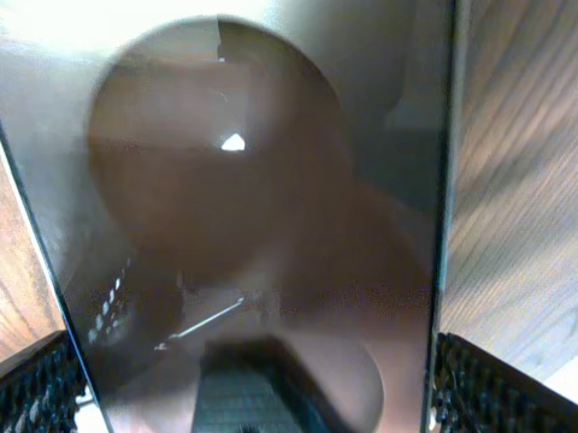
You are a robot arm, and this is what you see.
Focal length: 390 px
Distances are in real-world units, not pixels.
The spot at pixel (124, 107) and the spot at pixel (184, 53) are 1.3 inches apart.
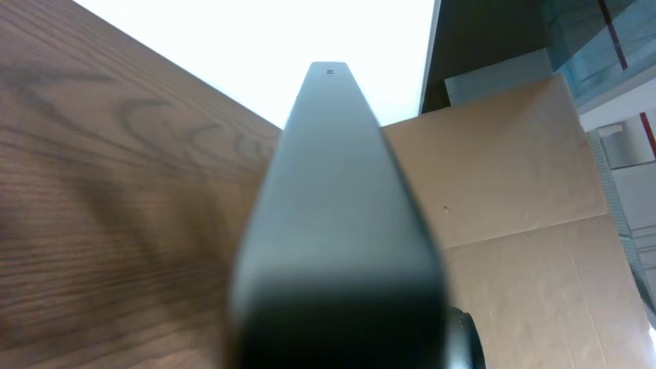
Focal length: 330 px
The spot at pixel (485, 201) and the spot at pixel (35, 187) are 38.9 inches apart.
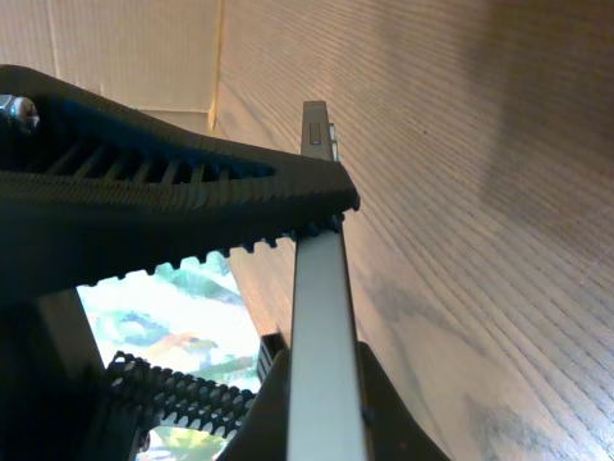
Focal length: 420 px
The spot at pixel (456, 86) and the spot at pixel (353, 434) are 7.6 inches apart.
